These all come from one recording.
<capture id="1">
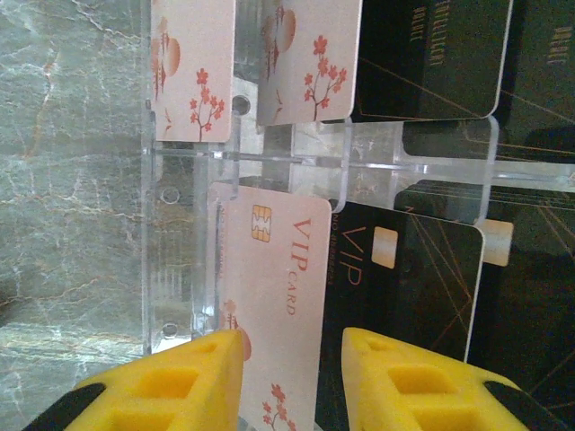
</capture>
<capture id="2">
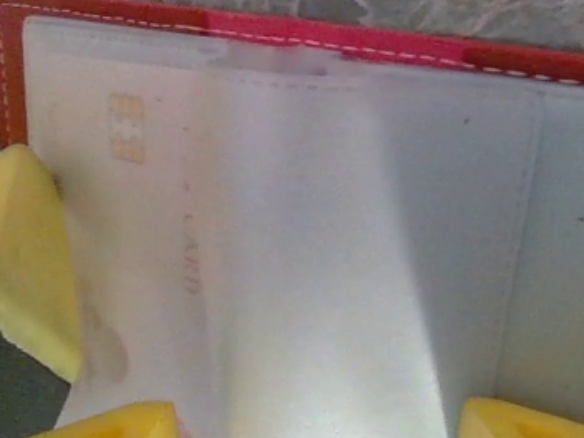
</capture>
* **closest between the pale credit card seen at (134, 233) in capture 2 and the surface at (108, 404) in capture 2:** The pale credit card seen at (134, 233) in capture 2.
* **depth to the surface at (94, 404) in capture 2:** 14.1 cm.
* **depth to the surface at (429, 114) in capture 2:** 8.1 cm.
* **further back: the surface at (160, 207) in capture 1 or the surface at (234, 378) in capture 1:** The surface at (160, 207) in capture 1.
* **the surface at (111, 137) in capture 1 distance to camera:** 13.9 cm.
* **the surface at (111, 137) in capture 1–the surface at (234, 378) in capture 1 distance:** 10.7 cm.
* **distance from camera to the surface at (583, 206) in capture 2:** 7.5 cm.
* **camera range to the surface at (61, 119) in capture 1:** 13.3 cm.
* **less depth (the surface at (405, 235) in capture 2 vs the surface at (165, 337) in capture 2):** The surface at (405, 235) in capture 2.
